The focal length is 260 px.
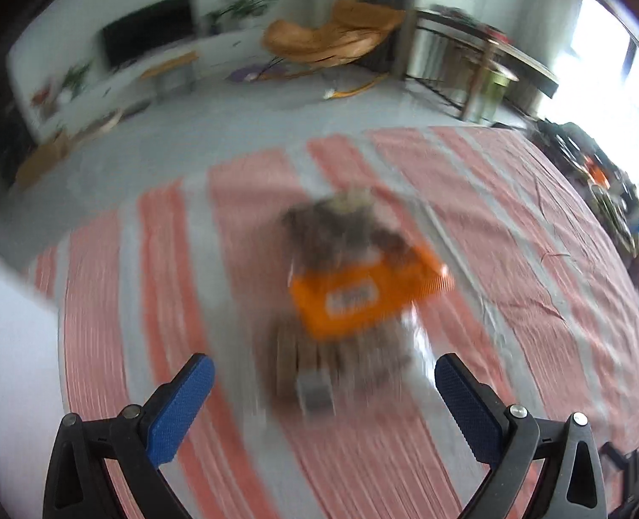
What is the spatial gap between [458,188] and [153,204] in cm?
31.5

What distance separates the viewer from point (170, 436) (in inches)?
2.36

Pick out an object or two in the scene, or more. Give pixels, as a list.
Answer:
- clear snack packet (345, 311)

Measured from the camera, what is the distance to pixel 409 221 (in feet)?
0.707

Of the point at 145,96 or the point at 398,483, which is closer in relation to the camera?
the point at 398,483

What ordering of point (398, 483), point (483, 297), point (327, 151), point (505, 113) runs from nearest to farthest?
point (398, 483)
point (483, 297)
point (327, 151)
point (505, 113)

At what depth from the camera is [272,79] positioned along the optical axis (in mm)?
1626

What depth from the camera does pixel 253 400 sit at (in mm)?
138

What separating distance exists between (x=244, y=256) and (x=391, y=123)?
1427mm

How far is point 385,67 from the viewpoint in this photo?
1.675 m

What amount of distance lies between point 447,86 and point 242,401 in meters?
2.103

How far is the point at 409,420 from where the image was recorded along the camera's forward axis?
13.3cm

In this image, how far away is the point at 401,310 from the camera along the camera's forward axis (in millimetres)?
144

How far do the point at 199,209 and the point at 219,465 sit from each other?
201 mm

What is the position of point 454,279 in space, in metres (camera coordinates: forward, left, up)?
(0.187, -0.107, -0.014)

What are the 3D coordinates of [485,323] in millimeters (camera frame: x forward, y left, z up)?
(167, -128, -47)

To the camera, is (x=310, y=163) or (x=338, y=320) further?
(x=310, y=163)

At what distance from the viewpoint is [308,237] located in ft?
0.571
